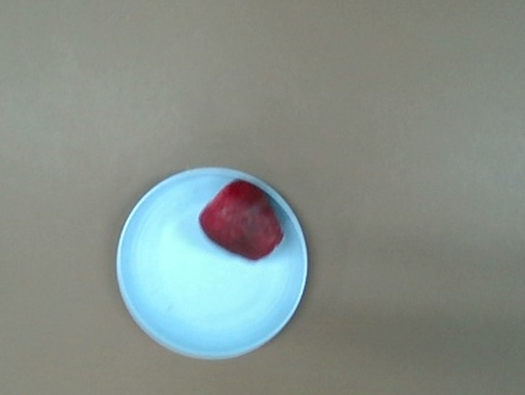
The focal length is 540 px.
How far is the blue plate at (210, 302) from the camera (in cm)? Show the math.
True size ≈ 20.1 cm
Edge pixels: (212, 168), (212, 358)
Size in pixels = 358 − 168 = 190 px
Depth = focal length × true size / size in pixels = 540 × 20.1 / 190 = 57.1 cm
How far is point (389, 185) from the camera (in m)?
0.564
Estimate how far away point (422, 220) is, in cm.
56.6
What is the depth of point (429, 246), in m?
0.569
